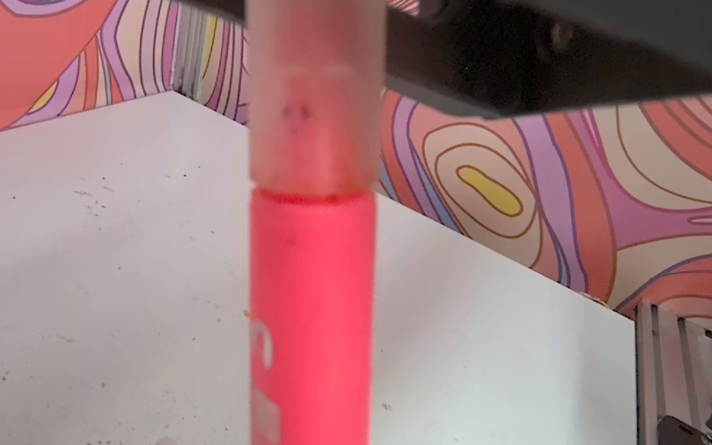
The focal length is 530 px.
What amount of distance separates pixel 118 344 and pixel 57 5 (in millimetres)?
454

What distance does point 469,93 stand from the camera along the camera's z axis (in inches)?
3.55

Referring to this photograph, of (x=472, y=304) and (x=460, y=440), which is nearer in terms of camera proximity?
(x=460, y=440)

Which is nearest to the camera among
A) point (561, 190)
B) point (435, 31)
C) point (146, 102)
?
point (435, 31)

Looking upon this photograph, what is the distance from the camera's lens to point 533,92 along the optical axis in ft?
0.306

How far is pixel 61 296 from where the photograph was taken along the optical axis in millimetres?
406

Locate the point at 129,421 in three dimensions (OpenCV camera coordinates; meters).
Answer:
(-0.150, 0.122, 0.341)

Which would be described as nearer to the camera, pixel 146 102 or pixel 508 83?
pixel 508 83

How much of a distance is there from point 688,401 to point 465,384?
0.768 ft

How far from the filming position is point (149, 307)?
426mm

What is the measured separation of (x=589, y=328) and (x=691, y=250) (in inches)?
6.38

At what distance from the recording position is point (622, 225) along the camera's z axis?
67.1 centimetres

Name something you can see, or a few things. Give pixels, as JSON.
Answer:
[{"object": "translucent pen cap", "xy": [313, 70]}, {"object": "pink-red pen", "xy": [309, 339]}]

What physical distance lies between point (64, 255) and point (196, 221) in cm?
13.7

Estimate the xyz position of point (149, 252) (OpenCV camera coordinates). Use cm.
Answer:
(-19.6, 2.6, 48.2)

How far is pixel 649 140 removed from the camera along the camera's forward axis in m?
0.628

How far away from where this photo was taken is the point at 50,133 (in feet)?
1.964

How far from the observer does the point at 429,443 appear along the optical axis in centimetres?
40.8
